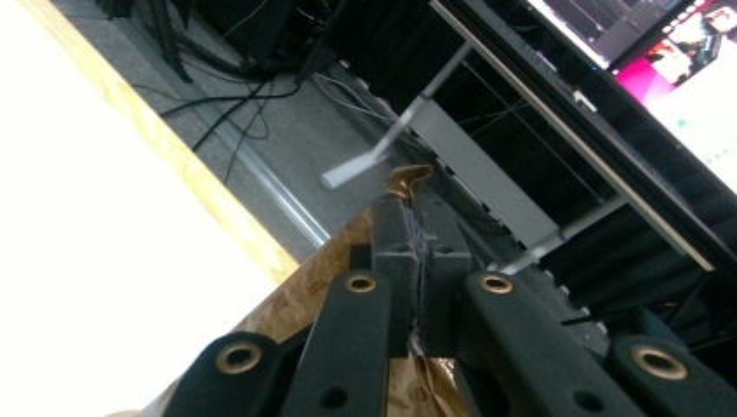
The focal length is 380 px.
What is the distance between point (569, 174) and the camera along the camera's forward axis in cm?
160.9

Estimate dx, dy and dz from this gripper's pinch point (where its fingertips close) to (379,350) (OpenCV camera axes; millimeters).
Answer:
(-7, 14, -57)

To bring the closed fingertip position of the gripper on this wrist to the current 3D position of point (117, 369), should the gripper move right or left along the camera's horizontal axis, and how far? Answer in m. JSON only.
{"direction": "left", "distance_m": 0.158}

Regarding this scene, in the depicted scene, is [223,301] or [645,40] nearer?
[223,301]

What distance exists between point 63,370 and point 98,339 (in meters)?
0.022

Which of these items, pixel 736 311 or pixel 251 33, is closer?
pixel 736 311

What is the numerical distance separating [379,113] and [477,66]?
61.5cm

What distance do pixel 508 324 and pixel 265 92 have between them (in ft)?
5.531

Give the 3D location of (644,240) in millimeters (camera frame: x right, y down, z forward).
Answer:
(1303, 155, 1767)

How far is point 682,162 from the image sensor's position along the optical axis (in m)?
1.190

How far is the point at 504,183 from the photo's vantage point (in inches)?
59.58

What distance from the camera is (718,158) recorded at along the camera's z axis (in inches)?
44.18

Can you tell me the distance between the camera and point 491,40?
2.665ft

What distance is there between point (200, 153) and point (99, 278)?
3.452ft

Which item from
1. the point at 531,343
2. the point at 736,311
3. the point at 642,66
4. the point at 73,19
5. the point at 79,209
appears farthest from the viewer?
the point at 73,19

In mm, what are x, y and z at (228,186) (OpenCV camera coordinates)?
(-441, -67, 1198)

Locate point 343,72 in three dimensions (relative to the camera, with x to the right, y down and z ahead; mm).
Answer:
(-134, -753, 2094)

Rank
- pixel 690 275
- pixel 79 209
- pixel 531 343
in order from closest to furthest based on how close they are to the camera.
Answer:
pixel 531 343
pixel 79 209
pixel 690 275

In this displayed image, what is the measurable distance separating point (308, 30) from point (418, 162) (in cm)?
81.1

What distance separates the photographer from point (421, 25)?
1.839 meters

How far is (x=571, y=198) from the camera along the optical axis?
1646 millimetres

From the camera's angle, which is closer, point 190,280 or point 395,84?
point 190,280

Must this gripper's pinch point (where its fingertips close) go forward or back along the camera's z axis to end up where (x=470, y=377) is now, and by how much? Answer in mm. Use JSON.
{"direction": "back", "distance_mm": 42}

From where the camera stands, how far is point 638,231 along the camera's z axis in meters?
1.763

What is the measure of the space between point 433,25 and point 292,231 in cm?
124.9

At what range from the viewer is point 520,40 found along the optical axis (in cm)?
118.5

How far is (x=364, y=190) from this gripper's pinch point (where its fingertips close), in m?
1.481
